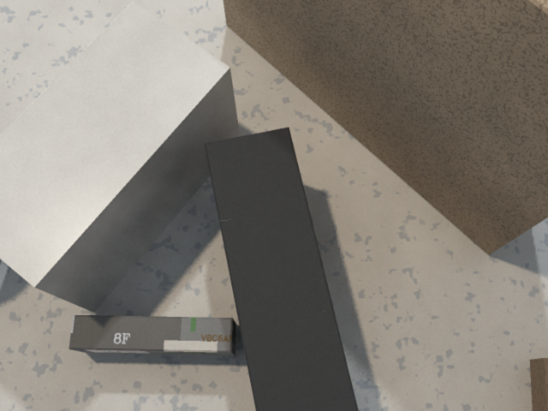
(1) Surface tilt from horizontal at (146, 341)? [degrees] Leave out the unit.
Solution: 0
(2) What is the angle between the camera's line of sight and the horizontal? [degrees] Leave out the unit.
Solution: 72
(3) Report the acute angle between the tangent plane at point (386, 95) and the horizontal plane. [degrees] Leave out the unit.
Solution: 90
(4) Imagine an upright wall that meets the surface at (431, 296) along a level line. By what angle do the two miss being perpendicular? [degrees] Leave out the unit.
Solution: 0
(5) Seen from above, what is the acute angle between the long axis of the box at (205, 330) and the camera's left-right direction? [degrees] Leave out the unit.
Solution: 1
